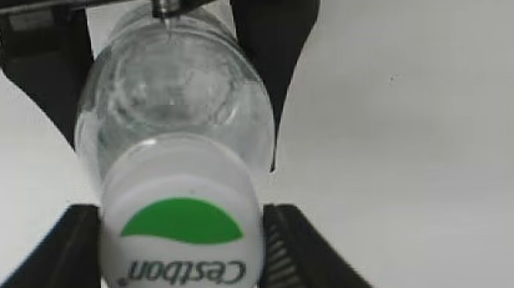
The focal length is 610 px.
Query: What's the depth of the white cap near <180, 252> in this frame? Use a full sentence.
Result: The photo places the white cap near <180, 252> at a depth of 0.110m.
